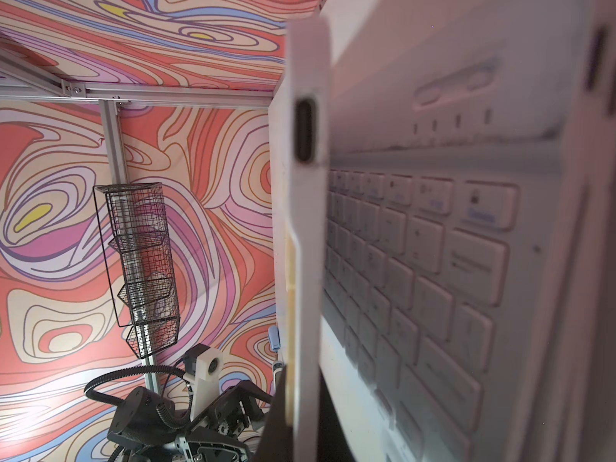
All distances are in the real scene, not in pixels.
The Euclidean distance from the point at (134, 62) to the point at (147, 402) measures 53.7 centimeters.
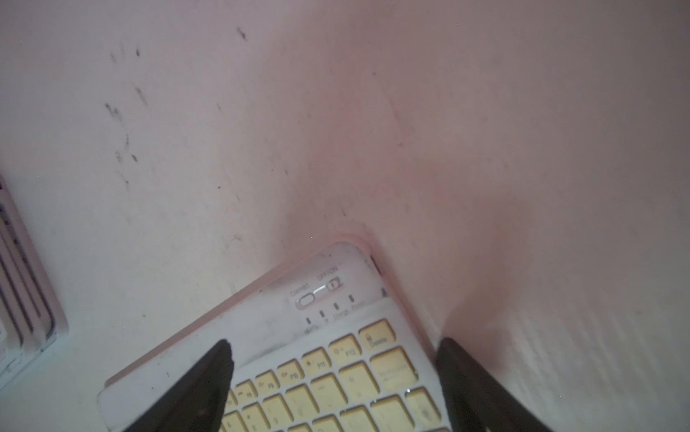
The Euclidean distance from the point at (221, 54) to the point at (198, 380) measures 13.0 centimeters.
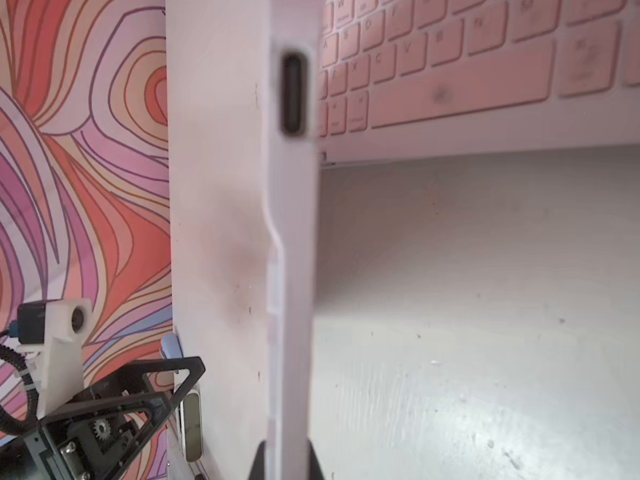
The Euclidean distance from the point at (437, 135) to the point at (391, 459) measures 18.4 centimeters.
